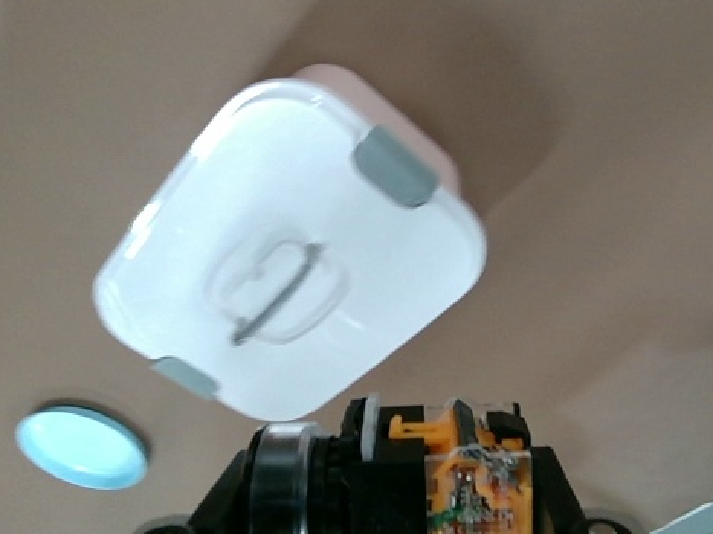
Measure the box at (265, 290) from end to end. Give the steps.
Actual size ≈ 33.2 cm
Opposite edges: (183, 385), (411, 124)
Apparent size = √((411 − 183)² + (385 − 124)²) = 347 px
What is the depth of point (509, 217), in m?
0.63
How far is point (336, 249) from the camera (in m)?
0.47
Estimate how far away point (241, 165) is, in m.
0.44
